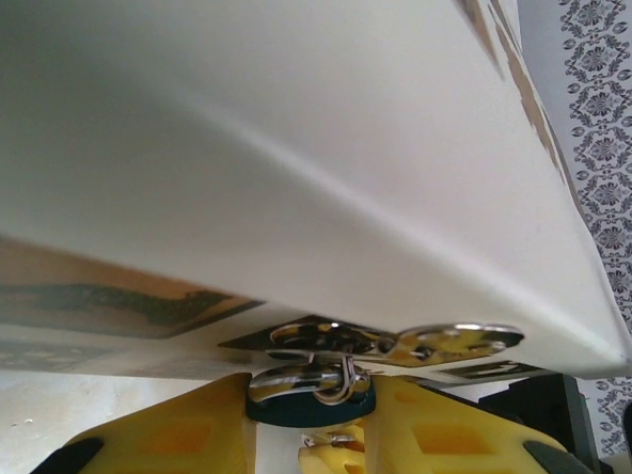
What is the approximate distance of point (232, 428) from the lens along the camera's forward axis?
0.067 meters

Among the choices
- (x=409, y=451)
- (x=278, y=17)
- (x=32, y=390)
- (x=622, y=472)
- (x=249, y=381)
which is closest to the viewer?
(x=278, y=17)

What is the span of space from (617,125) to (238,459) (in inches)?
25.84

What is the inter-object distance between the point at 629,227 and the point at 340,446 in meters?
0.594

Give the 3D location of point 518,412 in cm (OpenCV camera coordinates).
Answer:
(7.7, 6.7, 16.0)

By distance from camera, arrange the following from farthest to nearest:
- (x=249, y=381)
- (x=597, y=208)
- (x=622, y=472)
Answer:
1. (x=597, y=208)
2. (x=622, y=472)
3. (x=249, y=381)

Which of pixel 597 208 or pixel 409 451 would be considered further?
pixel 597 208

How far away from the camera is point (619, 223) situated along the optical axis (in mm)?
559

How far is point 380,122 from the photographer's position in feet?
0.147

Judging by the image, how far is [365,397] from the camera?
0.260ft

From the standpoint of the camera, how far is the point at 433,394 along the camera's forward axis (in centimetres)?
8.0

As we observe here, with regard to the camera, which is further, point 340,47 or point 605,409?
point 605,409

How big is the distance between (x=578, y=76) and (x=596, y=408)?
46.6 centimetres

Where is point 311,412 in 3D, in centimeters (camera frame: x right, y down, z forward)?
(-0.1, 3.3, 7.8)

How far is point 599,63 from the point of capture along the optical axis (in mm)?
557

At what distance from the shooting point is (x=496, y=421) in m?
0.070

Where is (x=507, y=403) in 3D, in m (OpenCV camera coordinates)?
(0.075, 0.065, 0.164)

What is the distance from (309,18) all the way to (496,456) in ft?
0.206

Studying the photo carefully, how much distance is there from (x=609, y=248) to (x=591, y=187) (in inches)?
3.36

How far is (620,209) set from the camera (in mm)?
557

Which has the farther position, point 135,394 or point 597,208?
point 597,208

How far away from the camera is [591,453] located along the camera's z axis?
0.470 feet
